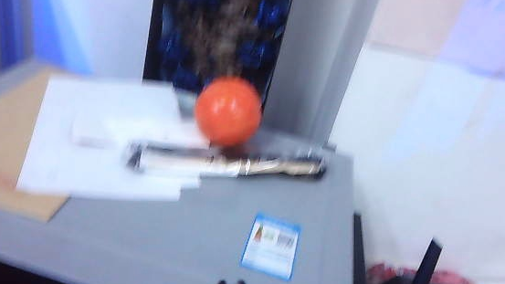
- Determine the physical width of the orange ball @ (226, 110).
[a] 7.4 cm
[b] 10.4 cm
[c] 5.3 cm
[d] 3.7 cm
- a
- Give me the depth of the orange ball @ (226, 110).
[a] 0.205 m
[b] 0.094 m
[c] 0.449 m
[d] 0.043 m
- c
